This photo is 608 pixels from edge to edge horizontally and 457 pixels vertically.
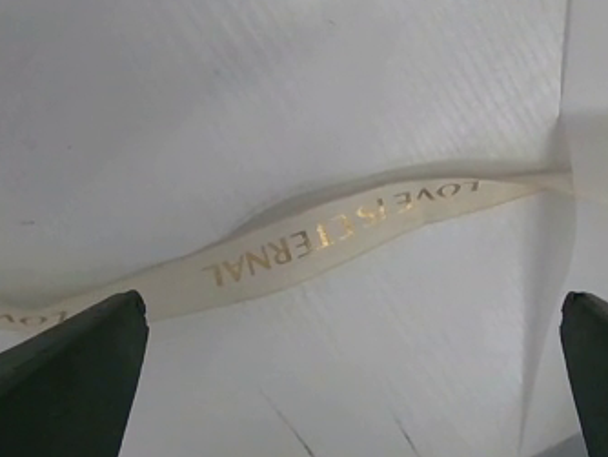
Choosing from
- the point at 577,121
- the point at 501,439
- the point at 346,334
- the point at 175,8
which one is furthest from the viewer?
the point at 501,439

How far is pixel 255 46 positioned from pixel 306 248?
7.9 centimetres

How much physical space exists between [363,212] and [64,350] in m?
0.175

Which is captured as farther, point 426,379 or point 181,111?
point 426,379

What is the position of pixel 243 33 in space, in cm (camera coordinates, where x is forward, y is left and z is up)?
(24.9, 2.1, 6.7)

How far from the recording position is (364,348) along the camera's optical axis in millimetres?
301

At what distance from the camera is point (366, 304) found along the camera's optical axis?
293mm

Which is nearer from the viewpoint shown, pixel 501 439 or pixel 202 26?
pixel 202 26

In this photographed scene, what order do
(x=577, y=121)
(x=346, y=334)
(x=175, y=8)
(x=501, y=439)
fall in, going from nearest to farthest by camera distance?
(x=175, y=8) → (x=577, y=121) → (x=346, y=334) → (x=501, y=439)

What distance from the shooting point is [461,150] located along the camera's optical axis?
0.271 meters

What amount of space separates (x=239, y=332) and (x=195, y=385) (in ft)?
0.100

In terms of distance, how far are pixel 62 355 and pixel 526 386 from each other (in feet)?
0.826

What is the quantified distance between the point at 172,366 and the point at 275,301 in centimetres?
5.1

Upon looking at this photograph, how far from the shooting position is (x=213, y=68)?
25.2 centimetres

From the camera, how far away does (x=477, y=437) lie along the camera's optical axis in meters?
0.325

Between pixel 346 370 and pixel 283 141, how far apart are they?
0.342ft

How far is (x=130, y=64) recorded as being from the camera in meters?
0.250

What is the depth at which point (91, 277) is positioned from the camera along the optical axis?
0.279 meters

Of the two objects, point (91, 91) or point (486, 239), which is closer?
point (91, 91)

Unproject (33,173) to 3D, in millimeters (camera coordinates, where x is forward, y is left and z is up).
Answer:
(262, 96, 19)

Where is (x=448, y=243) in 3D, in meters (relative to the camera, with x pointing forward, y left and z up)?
(0.285, -0.059, -0.006)

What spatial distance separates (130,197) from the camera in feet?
0.879

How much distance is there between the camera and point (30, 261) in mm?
274
